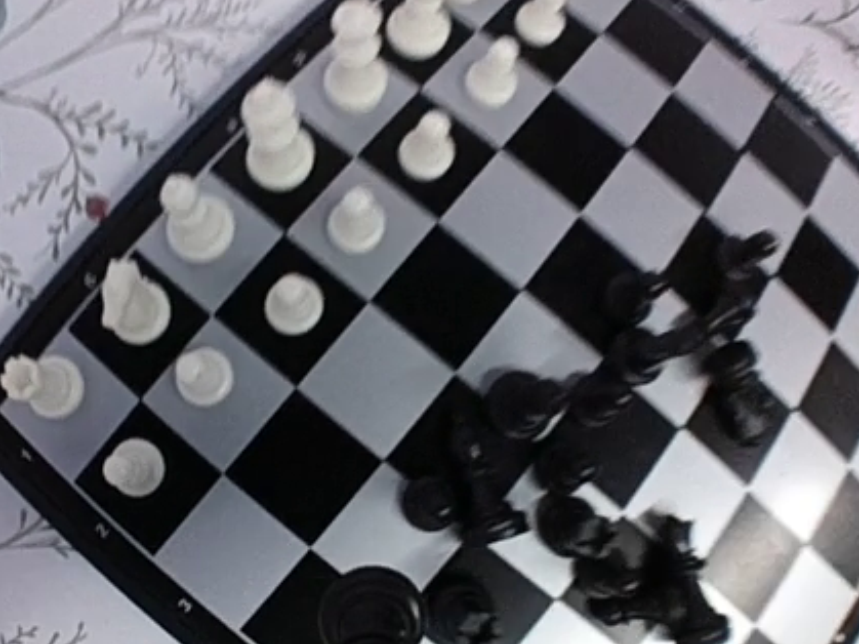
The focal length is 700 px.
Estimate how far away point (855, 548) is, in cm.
19.2
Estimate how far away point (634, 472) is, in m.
0.193
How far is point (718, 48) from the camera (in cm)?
22.0
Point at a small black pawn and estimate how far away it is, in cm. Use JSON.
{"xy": [570, 528], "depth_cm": 18.2}
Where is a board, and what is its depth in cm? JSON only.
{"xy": [644, 142], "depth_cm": 21.1}
